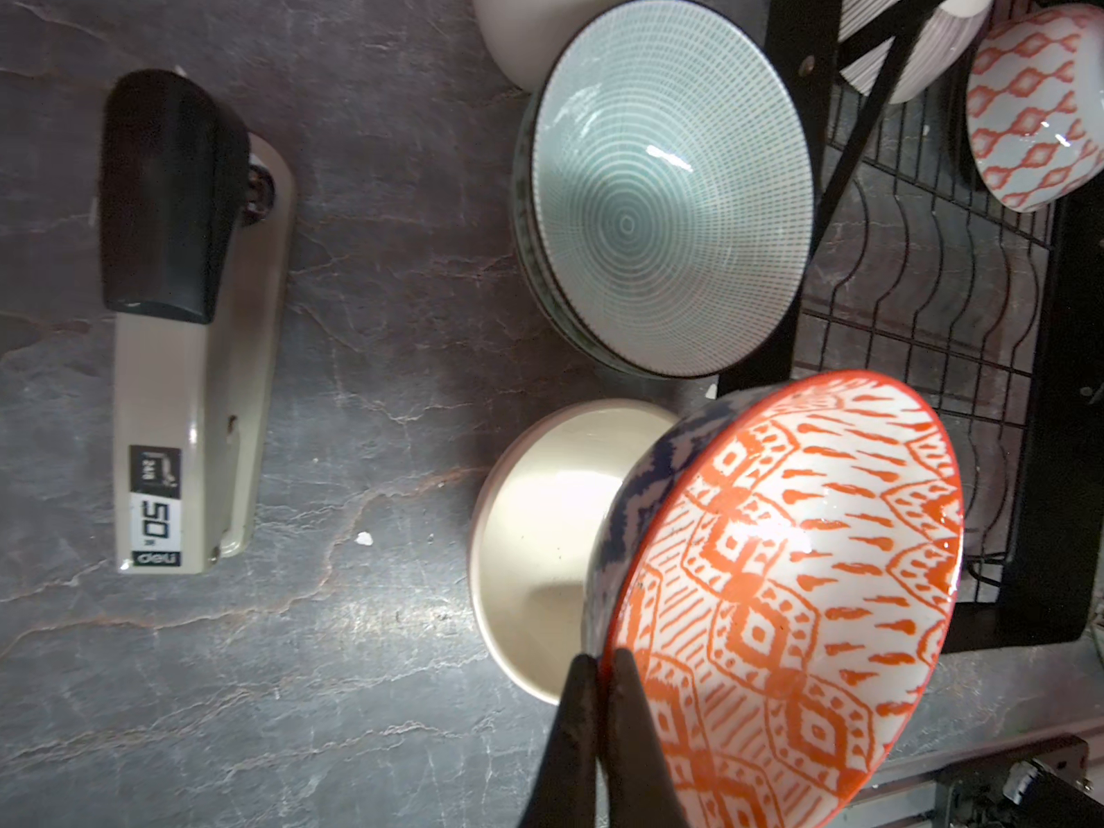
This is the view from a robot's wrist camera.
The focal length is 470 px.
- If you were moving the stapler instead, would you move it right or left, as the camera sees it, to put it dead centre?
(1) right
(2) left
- 1
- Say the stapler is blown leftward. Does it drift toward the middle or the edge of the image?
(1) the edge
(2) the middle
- 1
